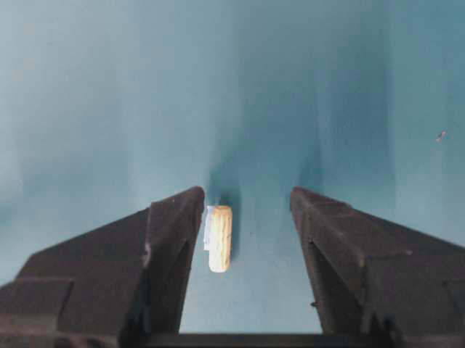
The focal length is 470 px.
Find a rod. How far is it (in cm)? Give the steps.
Position in the image: (219, 238)
Edges: (216, 271), (219, 205)
Span in the image = sqrt((219 - 216)**2 + (271 - 205)**2) = 66 px
Real span ~ 2.3 cm
Depth = focal length * real span / span in the image = 470 * 2.3 / 66 = 16.4 cm
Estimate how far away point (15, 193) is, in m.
0.175
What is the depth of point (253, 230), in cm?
16.8
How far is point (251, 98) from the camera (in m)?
0.160
